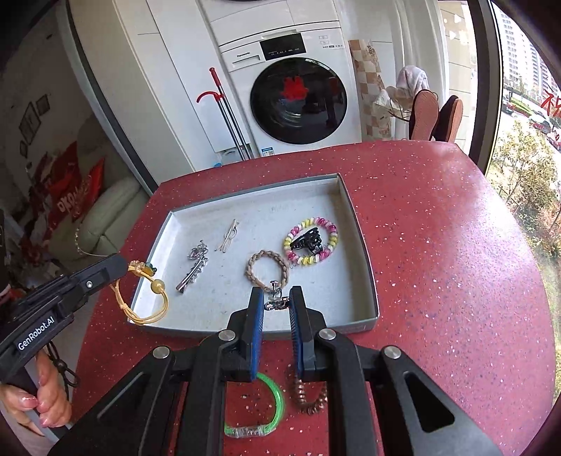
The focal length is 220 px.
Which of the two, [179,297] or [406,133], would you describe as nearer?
[179,297]

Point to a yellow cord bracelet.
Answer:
(149, 300)

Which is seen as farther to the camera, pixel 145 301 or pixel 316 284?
pixel 145 301

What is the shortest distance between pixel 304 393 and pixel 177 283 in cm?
22.5

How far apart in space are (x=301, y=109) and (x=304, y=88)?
0.123 metres

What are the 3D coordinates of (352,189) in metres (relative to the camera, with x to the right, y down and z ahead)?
(0.121, -0.078, 0.314)

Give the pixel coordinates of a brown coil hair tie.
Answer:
[309,396]

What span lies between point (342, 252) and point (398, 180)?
0.174 metres

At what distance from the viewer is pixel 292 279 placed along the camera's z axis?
0.241m

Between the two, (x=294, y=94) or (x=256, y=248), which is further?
(x=294, y=94)

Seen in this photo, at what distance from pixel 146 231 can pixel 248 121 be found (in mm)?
906

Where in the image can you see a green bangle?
(259,414)

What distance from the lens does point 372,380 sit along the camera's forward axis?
0.063m

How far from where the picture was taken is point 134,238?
0.411m

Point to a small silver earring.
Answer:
[274, 296]

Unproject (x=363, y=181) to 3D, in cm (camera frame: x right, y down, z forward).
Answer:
(14.4, -9.4, 31.9)

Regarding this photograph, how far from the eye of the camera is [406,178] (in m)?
0.298

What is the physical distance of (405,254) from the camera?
0.727 feet

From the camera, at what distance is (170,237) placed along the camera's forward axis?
344mm

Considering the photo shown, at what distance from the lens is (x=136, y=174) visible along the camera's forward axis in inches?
38.86

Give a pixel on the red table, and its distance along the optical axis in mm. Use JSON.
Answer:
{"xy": [438, 263], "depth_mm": 199}

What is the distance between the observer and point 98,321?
0.285 meters
